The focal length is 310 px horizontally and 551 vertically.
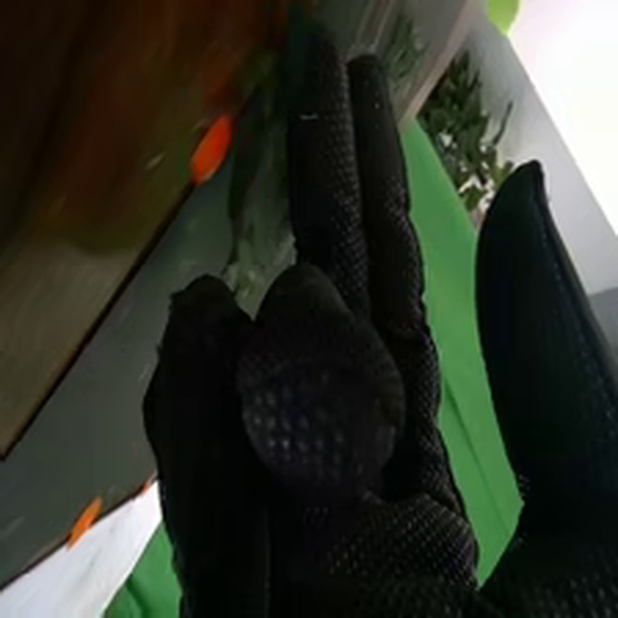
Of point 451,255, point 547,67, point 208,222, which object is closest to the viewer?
point 208,222

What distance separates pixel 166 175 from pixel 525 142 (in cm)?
319.8

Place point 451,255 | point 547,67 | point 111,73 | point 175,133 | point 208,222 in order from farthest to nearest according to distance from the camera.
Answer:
point 547,67, point 451,255, point 208,222, point 175,133, point 111,73

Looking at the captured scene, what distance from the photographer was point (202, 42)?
0.222 feet

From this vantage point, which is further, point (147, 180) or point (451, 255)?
point (451, 255)

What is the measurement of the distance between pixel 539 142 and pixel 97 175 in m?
3.203

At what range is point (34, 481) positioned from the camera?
0.104m

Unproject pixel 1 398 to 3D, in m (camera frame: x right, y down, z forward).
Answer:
(-0.073, 0.012, 0.073)

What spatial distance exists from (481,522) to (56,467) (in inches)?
64.13

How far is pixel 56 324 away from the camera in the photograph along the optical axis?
75mm

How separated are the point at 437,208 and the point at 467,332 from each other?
358mm

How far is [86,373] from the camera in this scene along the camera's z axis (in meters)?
0.097

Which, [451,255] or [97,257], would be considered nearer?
[97,257]

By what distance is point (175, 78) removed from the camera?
66 millimetres

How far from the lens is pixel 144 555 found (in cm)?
124.9

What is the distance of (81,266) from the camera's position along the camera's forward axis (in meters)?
0.072

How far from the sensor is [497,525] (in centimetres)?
140.7

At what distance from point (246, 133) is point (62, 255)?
5.3 cm

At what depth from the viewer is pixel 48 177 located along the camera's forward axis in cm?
5.5

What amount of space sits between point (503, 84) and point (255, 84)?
3.053 meters

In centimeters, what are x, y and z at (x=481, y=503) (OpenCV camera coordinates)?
(76.9, 50.3, 140.5)

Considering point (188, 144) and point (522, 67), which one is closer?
point (188, 144)

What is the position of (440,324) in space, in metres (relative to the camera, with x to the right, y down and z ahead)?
(0.592, 0.045, 1.438)
